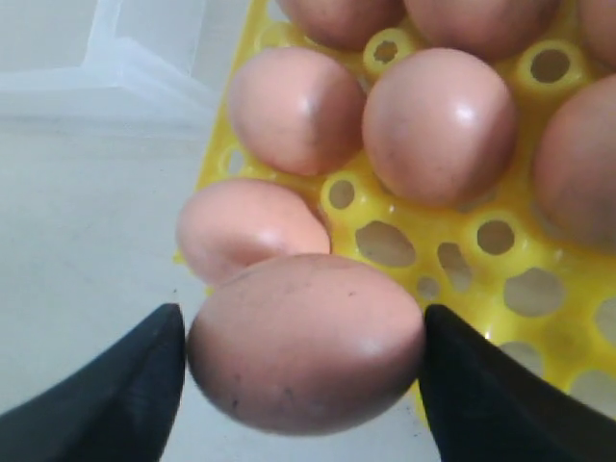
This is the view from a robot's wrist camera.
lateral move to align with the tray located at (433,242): Right: 3.8cm
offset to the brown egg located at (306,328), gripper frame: Right: 0.0cm, then up: 1.6cm, then back: 2.0cm
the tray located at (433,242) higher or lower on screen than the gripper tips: Higher
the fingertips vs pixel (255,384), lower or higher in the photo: Higher
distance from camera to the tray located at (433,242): 14.1cm
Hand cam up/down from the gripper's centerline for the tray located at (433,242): Up
